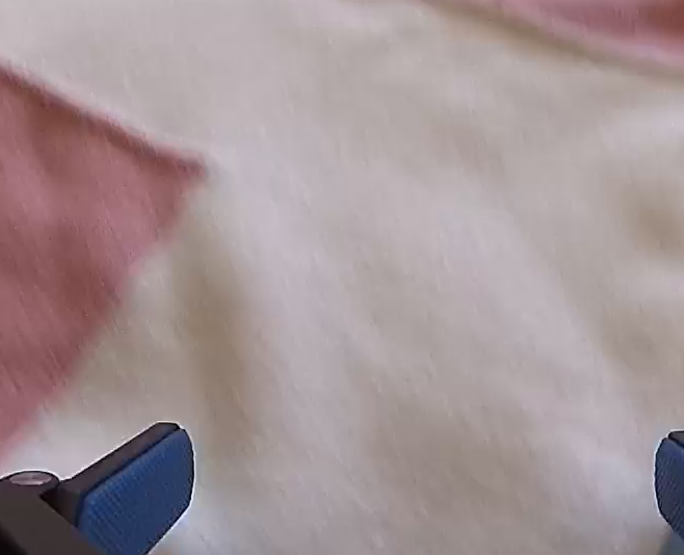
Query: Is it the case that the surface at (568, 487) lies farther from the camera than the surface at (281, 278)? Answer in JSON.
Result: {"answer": false}
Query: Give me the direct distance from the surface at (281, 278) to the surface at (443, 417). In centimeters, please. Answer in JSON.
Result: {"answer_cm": 5.5}
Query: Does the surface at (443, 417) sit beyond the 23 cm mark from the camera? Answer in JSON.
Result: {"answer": false}
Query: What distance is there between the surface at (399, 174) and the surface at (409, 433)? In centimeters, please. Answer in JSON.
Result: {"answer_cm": 7.7}
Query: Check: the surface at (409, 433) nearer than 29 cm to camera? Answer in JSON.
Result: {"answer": true}
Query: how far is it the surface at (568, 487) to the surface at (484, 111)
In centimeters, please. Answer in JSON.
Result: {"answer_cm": 11.9}
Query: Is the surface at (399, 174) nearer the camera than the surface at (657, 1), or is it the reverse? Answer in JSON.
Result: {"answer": "surface at (399, 174)"}
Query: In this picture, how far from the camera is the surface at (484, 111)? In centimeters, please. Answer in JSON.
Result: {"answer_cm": 23.0}
